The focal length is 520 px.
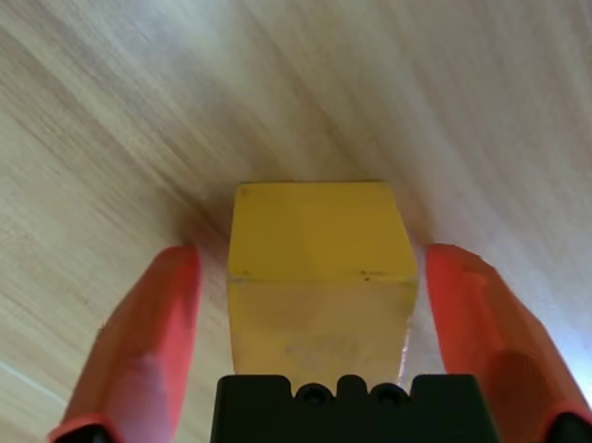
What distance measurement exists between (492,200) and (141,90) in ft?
0.32

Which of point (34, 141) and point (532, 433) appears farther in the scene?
point (34, 141)

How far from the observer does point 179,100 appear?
123 millimetres

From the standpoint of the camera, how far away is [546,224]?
14.7 centimetres

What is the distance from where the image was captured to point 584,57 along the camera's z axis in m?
0.12

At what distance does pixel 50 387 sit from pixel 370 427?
0.15 meters

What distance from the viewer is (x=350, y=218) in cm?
12.2

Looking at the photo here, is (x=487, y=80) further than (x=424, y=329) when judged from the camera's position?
No

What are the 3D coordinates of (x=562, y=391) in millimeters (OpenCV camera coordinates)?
(49, 31, 93)

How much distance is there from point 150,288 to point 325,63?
0.212ft

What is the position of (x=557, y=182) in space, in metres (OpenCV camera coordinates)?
(0.071, -0.011, 0.139)

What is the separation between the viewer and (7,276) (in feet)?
0.50

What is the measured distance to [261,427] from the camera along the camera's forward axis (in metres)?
0.07

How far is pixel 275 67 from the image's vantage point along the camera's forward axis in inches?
4.70

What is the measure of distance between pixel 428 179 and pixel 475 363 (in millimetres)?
49

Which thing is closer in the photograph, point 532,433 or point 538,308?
point 532,433

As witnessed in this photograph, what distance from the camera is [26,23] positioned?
0.367 ft
